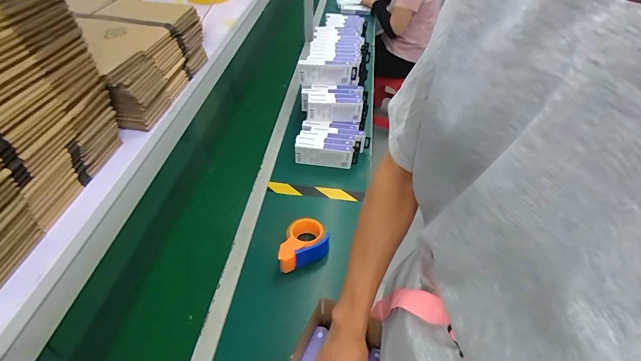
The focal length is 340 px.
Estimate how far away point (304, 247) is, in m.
0.815
